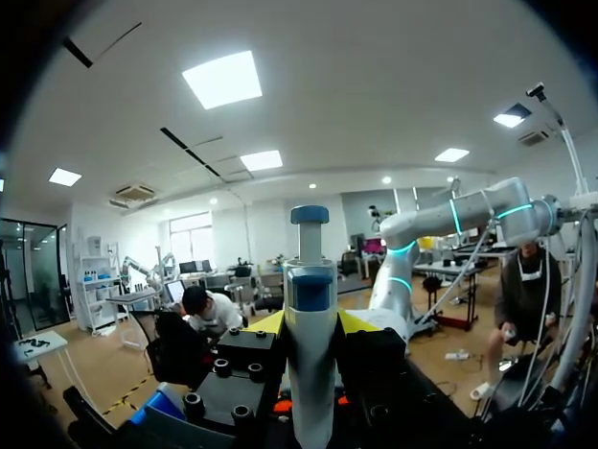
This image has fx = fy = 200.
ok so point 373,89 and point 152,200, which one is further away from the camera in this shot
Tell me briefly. Farther: point 152,200
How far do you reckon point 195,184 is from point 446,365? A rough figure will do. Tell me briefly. Close to 4.6 m.
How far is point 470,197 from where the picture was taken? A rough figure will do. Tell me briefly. Depth: 0.4 m.
